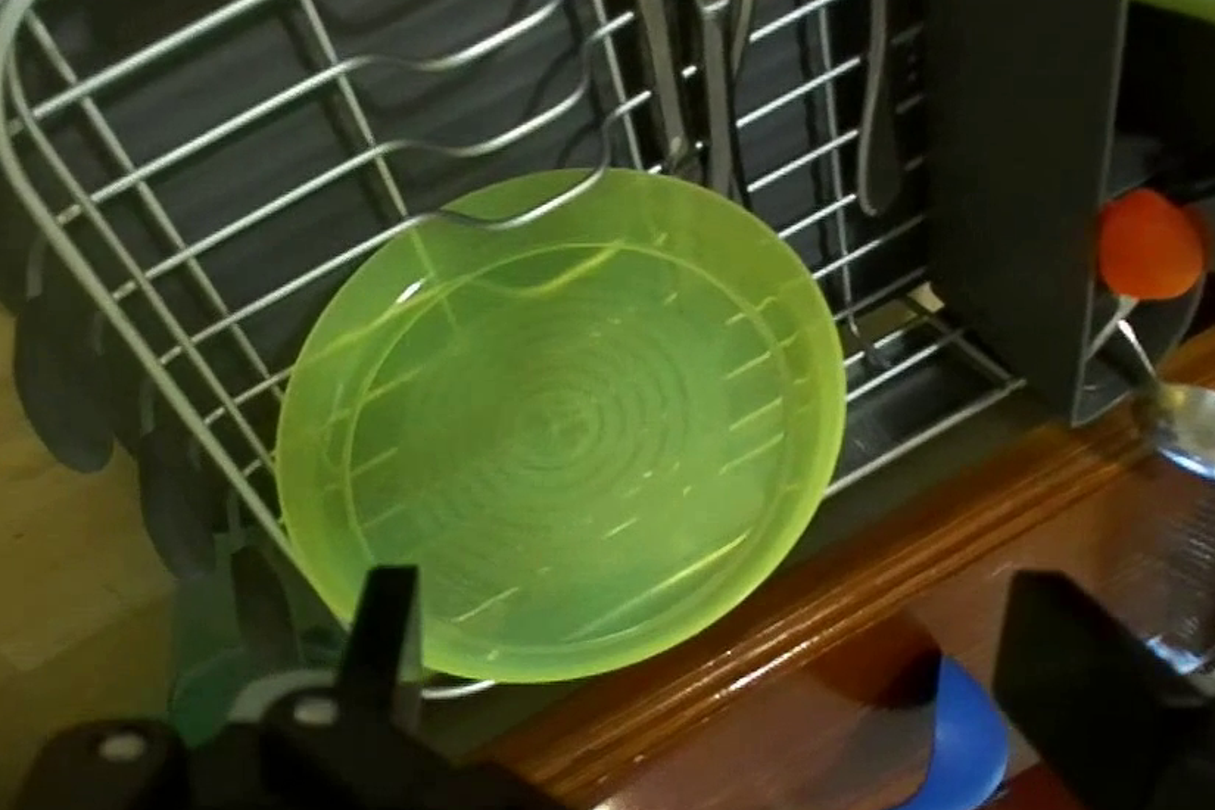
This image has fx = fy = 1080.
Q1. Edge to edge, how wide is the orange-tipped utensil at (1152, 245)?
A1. 0.037 meters

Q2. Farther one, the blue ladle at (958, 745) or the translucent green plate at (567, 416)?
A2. the blue ladle

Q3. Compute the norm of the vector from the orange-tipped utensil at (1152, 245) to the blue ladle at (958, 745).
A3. 0.242 meters

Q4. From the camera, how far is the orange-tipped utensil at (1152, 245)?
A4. 0.351 meters

